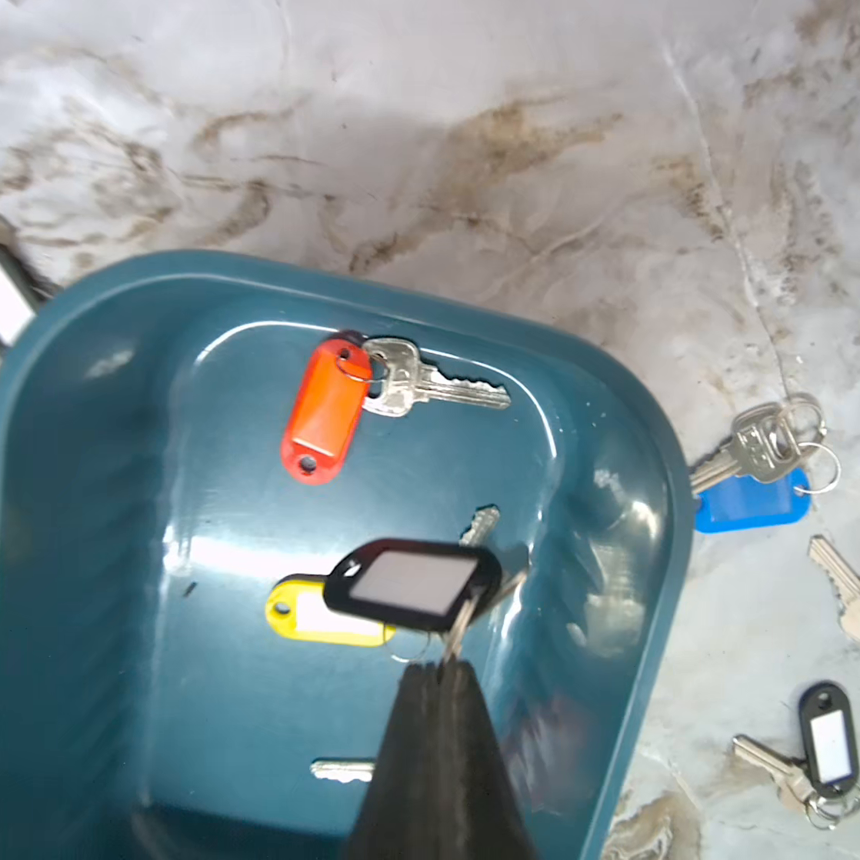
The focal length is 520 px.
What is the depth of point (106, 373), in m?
0.136
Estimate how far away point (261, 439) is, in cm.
17.9
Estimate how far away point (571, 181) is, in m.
0.170
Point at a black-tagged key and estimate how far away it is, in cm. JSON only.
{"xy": [828, 736], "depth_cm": 21.7}
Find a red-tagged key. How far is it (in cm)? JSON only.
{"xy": [336, 381], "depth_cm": 16.9}
